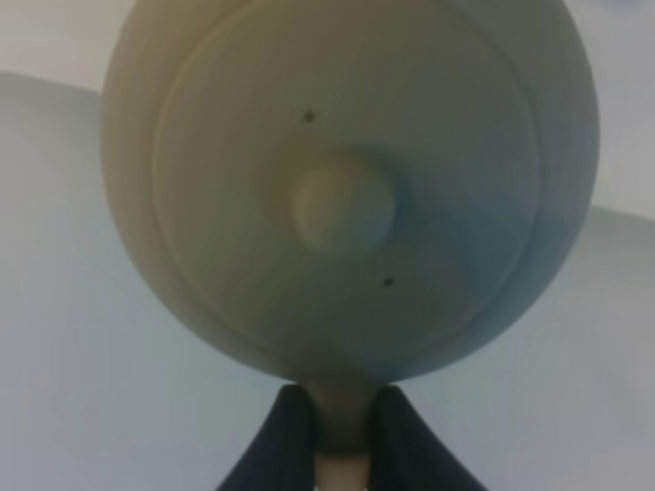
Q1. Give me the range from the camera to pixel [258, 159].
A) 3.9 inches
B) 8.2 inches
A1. A

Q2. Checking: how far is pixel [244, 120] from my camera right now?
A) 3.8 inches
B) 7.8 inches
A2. A

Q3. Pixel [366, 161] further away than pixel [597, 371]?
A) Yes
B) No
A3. B

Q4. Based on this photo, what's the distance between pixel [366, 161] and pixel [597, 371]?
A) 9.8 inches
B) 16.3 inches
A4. A

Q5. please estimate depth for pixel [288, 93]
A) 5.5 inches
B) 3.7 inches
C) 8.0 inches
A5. B

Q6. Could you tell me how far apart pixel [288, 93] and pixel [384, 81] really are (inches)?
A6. 0.6 inches

